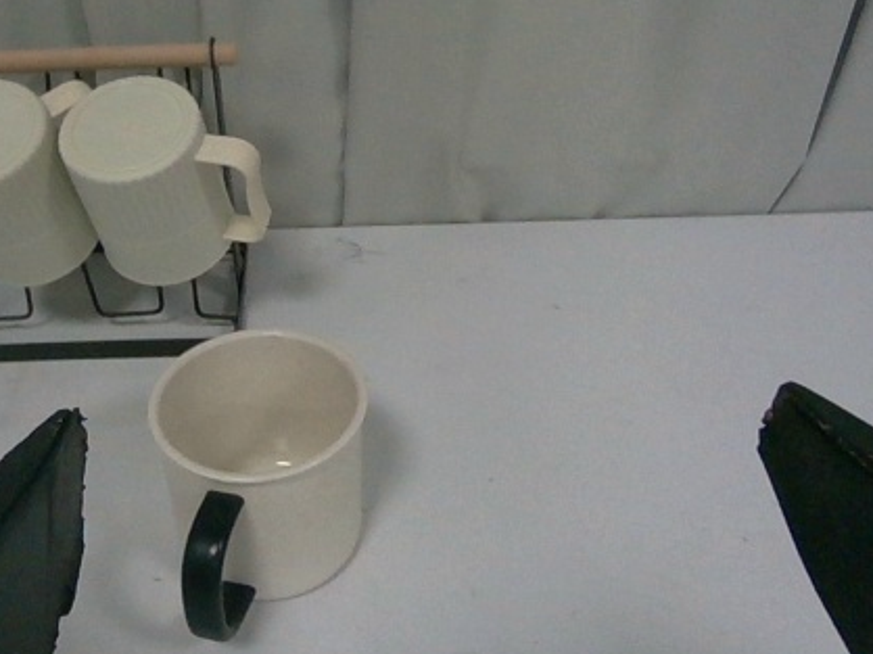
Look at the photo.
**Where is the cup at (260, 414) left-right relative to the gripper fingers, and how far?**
left by 4.1 centimeters

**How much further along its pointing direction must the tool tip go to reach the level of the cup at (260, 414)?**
~24.5 centimeters

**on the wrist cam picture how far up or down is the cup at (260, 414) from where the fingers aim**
down by 22.6 centimeters

